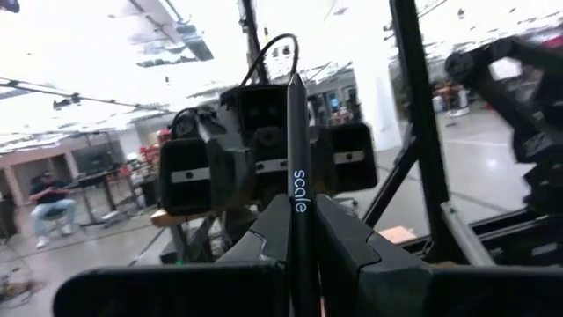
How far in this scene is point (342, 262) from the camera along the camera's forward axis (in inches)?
2.58

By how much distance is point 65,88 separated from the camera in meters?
4.50

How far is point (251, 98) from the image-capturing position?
0.859 ft

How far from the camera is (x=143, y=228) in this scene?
4173 mm

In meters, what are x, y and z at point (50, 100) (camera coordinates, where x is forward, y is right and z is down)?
(4.587, -3.789, -0.975)

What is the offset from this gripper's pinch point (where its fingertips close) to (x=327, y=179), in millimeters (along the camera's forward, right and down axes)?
(117, 25, -4)

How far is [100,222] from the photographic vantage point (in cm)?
484.8

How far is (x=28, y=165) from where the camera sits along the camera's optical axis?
4.59 meters

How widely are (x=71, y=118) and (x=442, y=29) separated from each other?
6.31m

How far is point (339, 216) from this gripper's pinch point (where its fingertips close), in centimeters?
2.7

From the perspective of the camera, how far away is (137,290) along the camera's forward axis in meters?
0.03

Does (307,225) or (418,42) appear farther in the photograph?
(418,42)

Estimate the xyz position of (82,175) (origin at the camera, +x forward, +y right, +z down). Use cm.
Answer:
(480.2, -342.1, 25.4)

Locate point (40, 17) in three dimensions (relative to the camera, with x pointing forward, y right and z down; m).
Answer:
(3.212, -2.768, -1.633)

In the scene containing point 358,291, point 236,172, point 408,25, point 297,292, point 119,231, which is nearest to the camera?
point 358,291

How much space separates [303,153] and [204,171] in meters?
0.16

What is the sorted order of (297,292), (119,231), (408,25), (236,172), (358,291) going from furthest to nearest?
1. (119,231)
2. (408,25)
3. (236,172)
4. (297,292)
5. (358,291)

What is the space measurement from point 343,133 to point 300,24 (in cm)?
444.1

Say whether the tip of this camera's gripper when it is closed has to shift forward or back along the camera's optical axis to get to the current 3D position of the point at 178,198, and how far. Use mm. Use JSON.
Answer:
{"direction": "forward", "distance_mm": 135}

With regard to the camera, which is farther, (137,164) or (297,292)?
(137,164)

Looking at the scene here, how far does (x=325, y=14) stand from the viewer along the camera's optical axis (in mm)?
4214

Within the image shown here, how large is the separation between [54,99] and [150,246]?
3.17 meters

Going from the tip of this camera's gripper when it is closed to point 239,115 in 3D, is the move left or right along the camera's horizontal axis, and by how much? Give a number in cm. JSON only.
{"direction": "left", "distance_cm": 5.0}

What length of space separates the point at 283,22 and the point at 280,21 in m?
0.05

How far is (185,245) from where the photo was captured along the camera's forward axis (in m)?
1.54

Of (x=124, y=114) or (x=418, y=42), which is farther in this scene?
(x=124, y=114)

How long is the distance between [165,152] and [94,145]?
5545 millimetres
